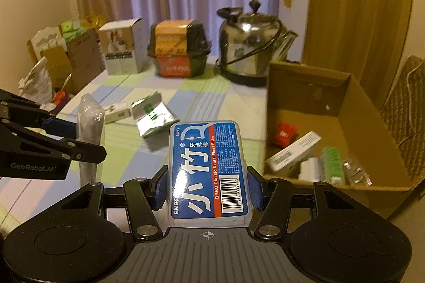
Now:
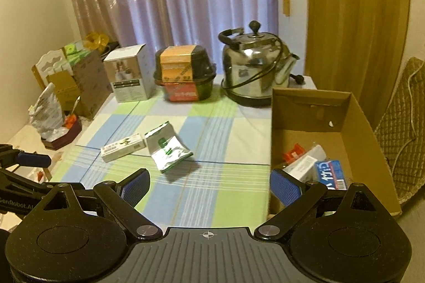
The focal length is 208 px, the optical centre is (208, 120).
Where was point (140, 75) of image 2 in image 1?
[133, 47]
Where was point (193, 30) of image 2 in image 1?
[192, 18]
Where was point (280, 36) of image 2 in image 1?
hidden
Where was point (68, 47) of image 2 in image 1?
[65, 25]
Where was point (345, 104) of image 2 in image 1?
[344, 86]
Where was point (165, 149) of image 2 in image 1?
[150, 114]
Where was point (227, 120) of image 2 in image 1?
[219, 96]
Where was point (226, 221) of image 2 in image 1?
hidden
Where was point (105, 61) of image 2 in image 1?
[100, 31]
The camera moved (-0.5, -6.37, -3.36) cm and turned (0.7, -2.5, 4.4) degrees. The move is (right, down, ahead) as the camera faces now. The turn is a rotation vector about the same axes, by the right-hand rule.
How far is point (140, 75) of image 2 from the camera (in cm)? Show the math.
In image 1: (133, 47)
Lens distortion: too large to triangulate
Depth by eye: about 68.9 cm
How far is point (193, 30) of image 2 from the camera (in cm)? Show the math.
In image 1: (192, 18)
Lens distortion: too large to triangulate
Depth by eye: about 156.6 cm
